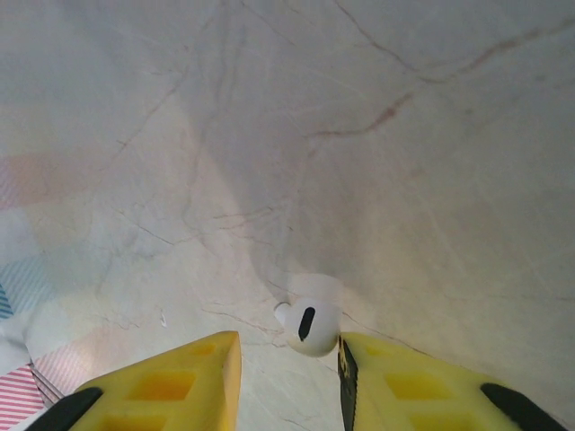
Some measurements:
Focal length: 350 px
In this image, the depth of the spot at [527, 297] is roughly 7 centimeters.
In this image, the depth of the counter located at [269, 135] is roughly 10 centimeters.
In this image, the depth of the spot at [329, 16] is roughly 8 centimeters.
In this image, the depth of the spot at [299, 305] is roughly 11 centimeters.
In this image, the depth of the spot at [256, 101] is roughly 10 centimeters.
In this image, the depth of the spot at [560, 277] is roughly 7 centimeters.
